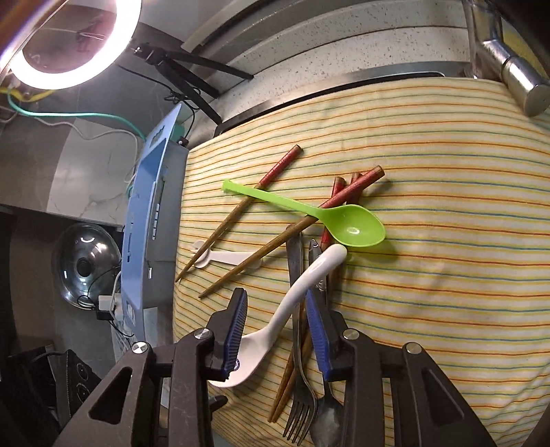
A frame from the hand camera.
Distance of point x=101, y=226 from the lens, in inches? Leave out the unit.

22.3

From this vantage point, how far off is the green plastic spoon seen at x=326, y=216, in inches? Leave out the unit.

5.2

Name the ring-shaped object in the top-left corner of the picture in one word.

Light

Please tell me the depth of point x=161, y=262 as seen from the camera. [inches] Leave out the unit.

10.4

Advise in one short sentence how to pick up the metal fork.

Grip it by the handle and lift it slowly so the utensils around it don't shift.

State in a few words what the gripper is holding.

Nothing; its fingers are open

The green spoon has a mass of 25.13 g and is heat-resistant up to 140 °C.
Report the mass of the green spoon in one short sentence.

The green spoon has a mass of 25.13 g.

